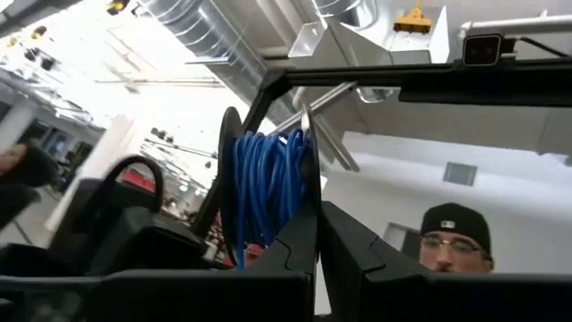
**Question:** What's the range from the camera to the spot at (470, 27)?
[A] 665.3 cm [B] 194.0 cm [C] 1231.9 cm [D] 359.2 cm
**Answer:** B

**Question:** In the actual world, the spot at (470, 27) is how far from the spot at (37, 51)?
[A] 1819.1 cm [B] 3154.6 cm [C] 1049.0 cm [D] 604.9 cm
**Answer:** D

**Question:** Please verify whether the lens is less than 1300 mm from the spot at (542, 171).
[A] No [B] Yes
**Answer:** A

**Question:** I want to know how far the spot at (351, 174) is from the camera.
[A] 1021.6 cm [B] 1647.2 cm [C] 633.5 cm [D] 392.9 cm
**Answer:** D

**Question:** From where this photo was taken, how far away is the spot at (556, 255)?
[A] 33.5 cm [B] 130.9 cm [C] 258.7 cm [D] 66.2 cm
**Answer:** C

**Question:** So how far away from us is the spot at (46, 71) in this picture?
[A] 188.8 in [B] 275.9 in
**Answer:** A

